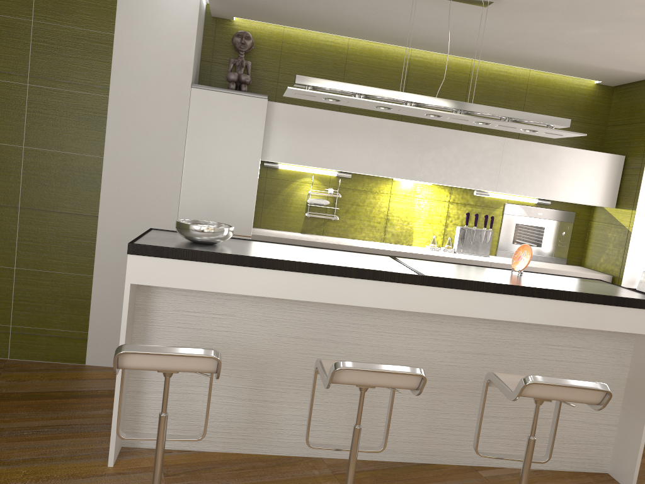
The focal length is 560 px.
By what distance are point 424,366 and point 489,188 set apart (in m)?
1.85

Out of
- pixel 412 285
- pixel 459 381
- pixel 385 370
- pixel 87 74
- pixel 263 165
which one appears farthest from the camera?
pixel 263 165

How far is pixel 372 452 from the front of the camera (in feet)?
8.86

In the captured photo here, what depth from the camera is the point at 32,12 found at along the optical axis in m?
3.68

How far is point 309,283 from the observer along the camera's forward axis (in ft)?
9.22

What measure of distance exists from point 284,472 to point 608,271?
10.6ft

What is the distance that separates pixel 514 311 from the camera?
2987mm

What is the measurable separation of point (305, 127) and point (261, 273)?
1.73 m

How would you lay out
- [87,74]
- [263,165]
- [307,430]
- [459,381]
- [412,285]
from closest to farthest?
1. [307,430]
2. [412,285]
3. [459,381]
4. [87,74]
5. [263,165]

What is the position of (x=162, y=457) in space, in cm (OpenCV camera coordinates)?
(-68, 92, 238)

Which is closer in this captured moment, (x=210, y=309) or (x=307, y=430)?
(x=307, y=430)

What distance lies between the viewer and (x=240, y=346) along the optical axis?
3.01 m

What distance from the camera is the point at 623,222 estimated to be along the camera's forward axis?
451 centimetres

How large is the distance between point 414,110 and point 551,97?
7.60ft

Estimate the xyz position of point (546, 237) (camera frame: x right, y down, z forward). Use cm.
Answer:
(197, -4, 491)

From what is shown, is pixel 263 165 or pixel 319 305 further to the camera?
pixel 263 165

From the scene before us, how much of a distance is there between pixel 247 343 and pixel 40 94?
226 centimetres

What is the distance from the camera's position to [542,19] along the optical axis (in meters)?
3.35

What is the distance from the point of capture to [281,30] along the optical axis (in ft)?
14.3

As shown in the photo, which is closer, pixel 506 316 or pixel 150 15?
pixel 506 316

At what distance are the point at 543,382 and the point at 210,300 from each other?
166cm

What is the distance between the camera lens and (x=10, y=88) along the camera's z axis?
12.2ft

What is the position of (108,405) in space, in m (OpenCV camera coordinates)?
(-1.32, 1.01, 3.45)
